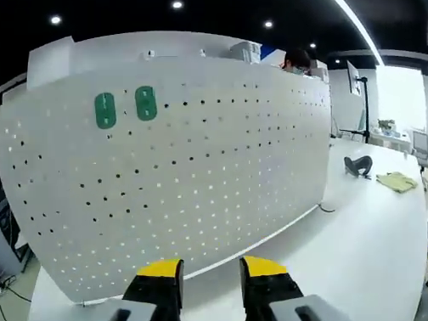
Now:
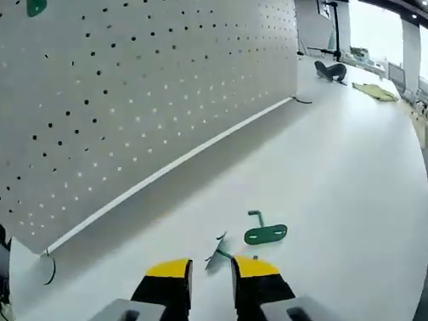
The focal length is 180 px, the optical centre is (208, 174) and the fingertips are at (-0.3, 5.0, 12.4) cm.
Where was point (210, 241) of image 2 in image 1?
out of view
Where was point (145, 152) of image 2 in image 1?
[184, 239]
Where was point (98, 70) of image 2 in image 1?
[155, 165]
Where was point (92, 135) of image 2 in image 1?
[140, 218]
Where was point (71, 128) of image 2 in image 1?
[123, 207]
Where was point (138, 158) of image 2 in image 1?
[177, 243]
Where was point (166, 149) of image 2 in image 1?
[201, 244]
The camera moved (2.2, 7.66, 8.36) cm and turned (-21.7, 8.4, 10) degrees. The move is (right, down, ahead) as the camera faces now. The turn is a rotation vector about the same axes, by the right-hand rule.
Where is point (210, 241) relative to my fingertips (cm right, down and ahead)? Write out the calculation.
Match in image 1: out of view, so can't triangulate
Depth by eye ≈ 18.4 cm
Right of the camera ≈ 0.2 cm
Down from the camera ≈ 7.2 cm
Offset = (right, down, depth) − fingertips = (0.2, 7.2, 18.4) − (-0.3, 5.0, 12.4) = (0.5, 2.2, 6.0) cm
Would the fingertips close on that exact spot? no
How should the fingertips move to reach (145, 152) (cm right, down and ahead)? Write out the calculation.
Match in image 1: (184, 239)
Lens distortion: too large to triangulate
Depth by eye ≈ 24.5 cm
Right of the camera ≈ -9.0 cm
Down from the camera ≈ -3.2 cm
Offset = (right, down, depth) − fingertips = (-9.0, -3.2, 24.5) − (-0.3, 5.0, 12.4) = (-8.7, -8.2, 12.1) cm
Would the fingertips close on that exact spot? no
